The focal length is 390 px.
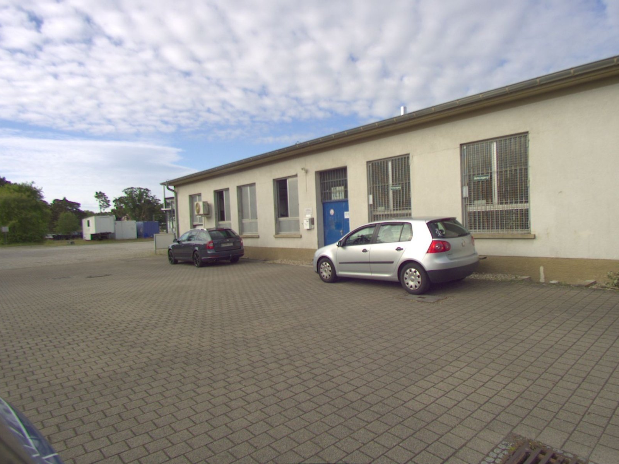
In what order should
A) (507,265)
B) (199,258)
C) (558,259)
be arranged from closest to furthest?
(558,259)
(507,265)
(199,258)

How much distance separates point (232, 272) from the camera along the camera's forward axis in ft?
42.4

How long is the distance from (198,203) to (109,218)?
43933 mm

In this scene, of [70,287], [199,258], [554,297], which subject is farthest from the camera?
[199,258]

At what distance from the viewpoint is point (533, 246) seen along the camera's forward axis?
27.5 feet

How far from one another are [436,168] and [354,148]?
10.1 ft

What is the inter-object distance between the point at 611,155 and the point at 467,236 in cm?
309

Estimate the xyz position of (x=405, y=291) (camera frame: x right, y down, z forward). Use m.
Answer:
(1.95, 1.18, 7.75)

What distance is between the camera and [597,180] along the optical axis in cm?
740

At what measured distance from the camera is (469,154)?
958 centimetres

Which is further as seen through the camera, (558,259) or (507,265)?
(507,265)

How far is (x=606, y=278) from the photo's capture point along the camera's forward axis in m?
7.38

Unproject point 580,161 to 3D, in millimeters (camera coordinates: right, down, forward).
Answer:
(5480, -1390, 7599)

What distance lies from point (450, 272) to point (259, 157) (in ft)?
33.4

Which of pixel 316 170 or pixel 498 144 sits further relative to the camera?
pixel 316 170

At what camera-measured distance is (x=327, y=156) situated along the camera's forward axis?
13.3m

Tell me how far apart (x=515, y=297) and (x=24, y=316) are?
28.3ft

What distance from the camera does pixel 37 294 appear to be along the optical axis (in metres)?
10.2

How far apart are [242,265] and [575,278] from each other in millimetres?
10636

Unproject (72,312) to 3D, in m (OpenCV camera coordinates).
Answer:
(-4.33, 1.44, 7.26)

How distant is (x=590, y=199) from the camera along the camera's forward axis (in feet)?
24.6

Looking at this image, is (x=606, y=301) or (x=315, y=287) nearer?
(x=606, y=301)

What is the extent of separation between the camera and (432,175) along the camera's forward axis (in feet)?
33.4
